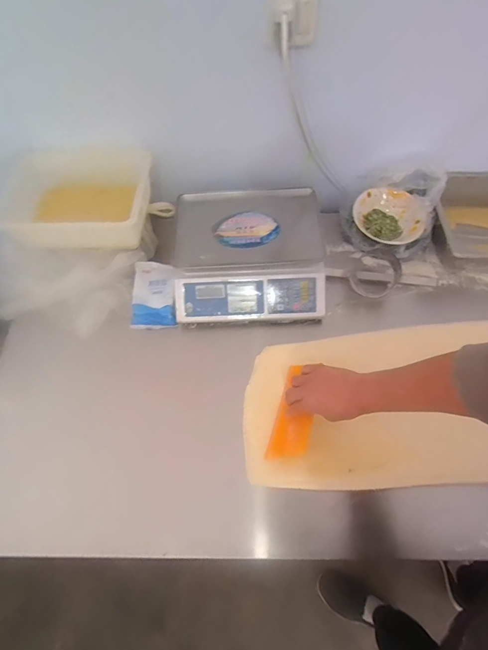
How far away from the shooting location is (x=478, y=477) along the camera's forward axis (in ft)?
2.111

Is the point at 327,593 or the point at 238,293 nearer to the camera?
the point at 238,293

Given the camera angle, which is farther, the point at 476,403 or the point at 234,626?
the point at 234,626

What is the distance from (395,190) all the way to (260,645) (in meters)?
1.488

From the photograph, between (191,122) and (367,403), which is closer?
(367,403)

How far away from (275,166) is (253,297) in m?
0.355

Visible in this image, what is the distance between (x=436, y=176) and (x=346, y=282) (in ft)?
1.007

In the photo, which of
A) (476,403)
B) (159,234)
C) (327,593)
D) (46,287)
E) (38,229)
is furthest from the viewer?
(327,593)

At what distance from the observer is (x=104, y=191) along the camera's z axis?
793 mm

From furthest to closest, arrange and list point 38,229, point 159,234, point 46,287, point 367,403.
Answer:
1. point 159,234
2. point 46,287
3. point 38,229
4. point 367,403

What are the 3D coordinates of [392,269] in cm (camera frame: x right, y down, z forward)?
(36.1, -13.5, 86.2)

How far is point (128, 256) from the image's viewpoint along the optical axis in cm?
81.1

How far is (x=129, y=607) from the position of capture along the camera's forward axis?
120.8 cm

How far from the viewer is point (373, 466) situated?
656 millimetres

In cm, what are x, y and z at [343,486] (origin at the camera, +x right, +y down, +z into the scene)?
(18.3, 29.6, 65.2)

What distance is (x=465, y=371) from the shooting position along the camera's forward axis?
1.250 ft

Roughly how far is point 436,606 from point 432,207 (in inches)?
48.92

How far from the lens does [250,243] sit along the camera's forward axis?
80.4 centimetres

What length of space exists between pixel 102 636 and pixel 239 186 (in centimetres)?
149.1

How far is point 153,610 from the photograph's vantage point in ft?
3.991

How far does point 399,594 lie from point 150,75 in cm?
167.1

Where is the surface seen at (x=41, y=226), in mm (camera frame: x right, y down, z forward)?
(-416, -202, 729)

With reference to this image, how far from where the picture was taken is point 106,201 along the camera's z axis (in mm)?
801
